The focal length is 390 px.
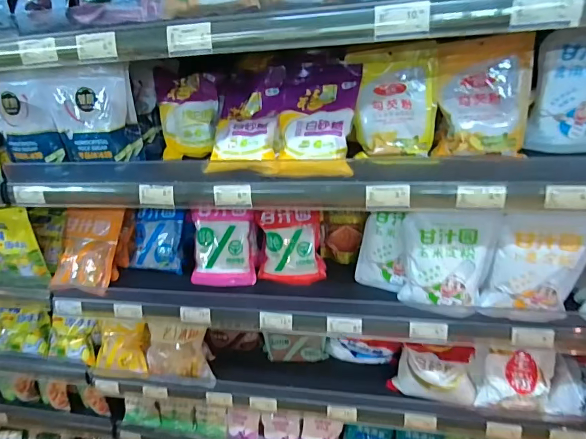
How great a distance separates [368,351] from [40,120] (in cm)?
87.9

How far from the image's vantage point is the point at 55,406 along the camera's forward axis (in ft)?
3.938

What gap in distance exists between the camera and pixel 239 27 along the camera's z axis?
556 millimetres

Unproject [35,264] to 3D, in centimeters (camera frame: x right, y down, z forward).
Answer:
(-60.5, 10.6, 87.1)

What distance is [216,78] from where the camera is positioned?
79.0 cm

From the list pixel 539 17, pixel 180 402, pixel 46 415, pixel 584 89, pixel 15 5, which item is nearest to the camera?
pixel 539 17

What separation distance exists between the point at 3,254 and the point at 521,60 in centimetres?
110.9

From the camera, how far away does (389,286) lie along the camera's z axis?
826 mm

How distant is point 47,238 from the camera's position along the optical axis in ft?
3.172

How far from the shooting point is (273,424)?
3.644 feet

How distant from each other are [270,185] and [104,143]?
0.327 metres

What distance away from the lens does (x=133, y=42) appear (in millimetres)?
566

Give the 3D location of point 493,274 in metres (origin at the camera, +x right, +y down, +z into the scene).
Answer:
(0.356, 0.099, 0.736)

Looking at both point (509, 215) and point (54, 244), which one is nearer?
point (509, 215)

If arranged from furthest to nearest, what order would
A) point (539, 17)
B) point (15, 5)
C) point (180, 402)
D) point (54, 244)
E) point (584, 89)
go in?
point (180, 402) → point (54, 244) → point (584, 89) → point (15, 5) → point (539, 17)

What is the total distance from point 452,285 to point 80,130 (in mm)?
736

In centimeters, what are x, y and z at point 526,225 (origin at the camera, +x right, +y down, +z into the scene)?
(38.1, 1.0, 68.2)

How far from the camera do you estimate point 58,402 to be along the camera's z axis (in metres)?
1.194

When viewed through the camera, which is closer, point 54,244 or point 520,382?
point 520,382

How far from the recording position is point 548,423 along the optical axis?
35.72 inches

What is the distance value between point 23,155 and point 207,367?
662 millimetres

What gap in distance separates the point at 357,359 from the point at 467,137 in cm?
63.9

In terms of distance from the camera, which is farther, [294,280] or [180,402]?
[180,402]
